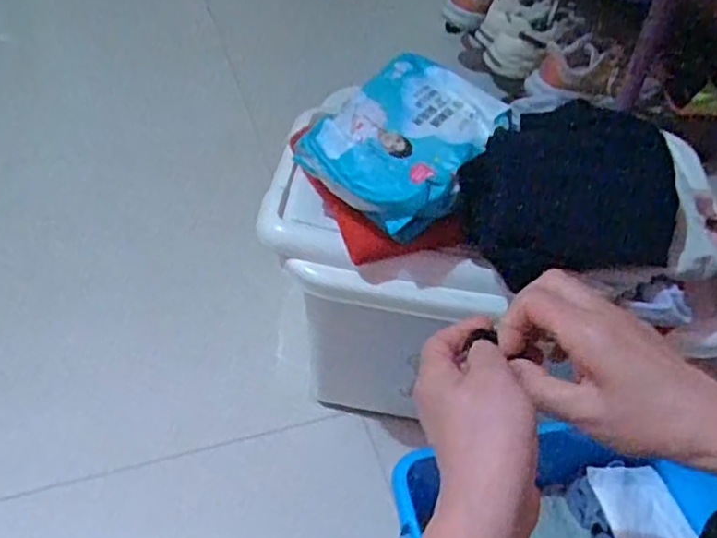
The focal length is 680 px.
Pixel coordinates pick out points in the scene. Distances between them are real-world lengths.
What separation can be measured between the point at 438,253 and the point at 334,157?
13.2 cm

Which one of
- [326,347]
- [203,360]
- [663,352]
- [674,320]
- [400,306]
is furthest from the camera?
[203,360]

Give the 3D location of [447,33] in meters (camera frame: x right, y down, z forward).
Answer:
(0.180, -0.479, 1.393)

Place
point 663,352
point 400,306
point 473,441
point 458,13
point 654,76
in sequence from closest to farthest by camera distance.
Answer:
point 473,441 < point 663,352 < point 400,306 < point 654,76 < point 458,13

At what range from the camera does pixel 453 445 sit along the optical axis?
342mm

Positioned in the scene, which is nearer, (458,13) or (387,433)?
(387,433)

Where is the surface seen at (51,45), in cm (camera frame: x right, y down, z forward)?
(-74.6, -54.2, 165.9)

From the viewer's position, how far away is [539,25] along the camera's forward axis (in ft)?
3.788

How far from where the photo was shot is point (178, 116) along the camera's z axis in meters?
1.330

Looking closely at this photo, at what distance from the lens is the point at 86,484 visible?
0.779 metres

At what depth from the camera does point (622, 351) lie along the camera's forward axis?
1.190 ft

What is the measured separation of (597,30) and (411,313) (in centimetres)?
67.8

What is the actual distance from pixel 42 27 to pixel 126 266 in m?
0.871

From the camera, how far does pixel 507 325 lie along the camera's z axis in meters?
0.411

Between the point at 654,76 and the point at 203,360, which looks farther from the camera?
the point at 654,76

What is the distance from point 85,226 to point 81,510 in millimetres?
558

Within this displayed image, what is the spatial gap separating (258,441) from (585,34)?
80.0cm

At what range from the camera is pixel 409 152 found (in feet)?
1.951

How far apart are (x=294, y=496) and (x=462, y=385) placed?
19.56 inches

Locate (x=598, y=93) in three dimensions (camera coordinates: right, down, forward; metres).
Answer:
(0.403, -0.295, 1.152)

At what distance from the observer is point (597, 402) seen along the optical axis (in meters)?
0.365

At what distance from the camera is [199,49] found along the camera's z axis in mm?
1480

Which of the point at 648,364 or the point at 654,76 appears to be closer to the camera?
the point at 648,364
